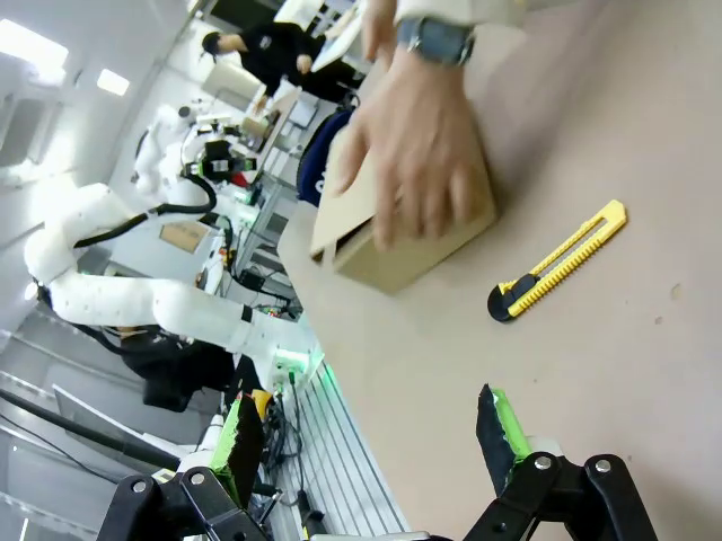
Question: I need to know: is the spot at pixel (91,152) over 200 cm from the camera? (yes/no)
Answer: yes

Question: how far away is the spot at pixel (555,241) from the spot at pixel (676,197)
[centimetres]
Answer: 11.5 cm

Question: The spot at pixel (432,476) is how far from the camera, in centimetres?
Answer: 33.9 cm

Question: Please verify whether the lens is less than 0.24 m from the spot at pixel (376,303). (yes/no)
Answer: no

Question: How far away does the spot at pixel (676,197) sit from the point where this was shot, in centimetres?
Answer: 22.9 cm

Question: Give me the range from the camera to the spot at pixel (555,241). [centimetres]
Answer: 32.2 cm

